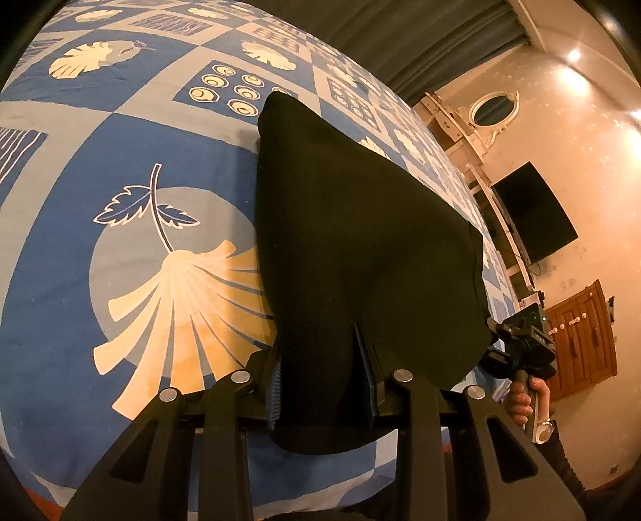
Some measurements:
Measured from the camera, the point at (286, 194) is 125 mm away.
Measured from the camera, the point at (452, 340) is 179 mm away.
Measured from the camera, the point at (506, 271) is 1450 mm away.
Measured from the camera, the point at (150, 183) is 114 mm away.
Measured from the camera, the point at (285, 251) is 113 mm away.
Measured from the camera, the point at (264, 299) is 133 mm away.
distance from the point at (452, 340) to the point at (506, 271) is roughly 1782 mm
